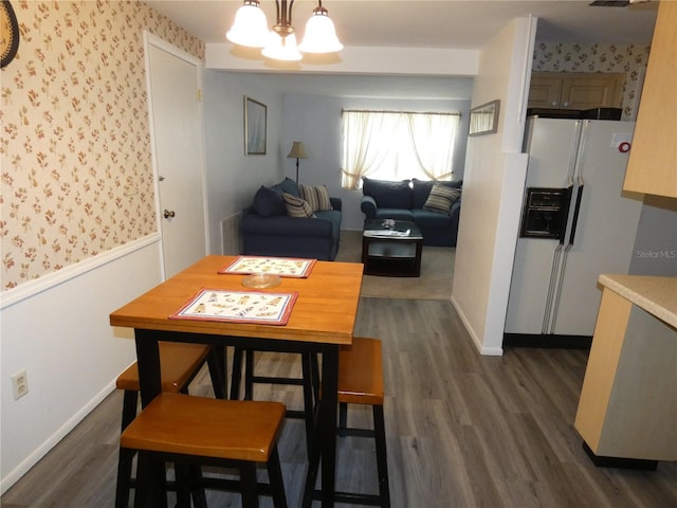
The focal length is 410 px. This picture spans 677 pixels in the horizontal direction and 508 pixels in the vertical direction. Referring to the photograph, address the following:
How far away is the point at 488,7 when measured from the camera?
239 centimetres

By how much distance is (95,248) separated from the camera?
216 centimetres

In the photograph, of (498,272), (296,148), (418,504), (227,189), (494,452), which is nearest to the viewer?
(418,504)

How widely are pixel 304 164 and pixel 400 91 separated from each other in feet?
6.72

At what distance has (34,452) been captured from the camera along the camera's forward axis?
71.5 inches

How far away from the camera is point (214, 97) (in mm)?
3732

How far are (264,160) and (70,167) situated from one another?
3.95m

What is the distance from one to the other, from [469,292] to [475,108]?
5.08 feet

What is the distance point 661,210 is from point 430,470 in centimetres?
239

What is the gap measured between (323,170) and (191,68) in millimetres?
3953

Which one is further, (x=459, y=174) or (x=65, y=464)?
(x=459, y=174)

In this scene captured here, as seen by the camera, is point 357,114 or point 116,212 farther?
point 357,114

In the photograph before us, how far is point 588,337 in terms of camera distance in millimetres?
3084

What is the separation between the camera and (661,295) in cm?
155

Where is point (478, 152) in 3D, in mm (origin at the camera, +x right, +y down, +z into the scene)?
(1128, -813, 3328)

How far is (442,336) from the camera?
3.24m

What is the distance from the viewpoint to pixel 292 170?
712 centimetres

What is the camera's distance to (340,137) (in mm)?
6922

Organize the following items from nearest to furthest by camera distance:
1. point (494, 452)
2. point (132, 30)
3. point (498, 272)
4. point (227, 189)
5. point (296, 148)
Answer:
point (494, 452), point (132, 30), point (498, 272), point (227, 189), point (296, 148)

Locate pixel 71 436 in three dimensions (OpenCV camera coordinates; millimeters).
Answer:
(-1292, 883, 2000)

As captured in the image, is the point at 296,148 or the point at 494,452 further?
the point at 296,148

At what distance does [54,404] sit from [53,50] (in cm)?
160

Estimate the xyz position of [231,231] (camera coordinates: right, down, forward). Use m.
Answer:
(-1.11, -0.23, 4.27)
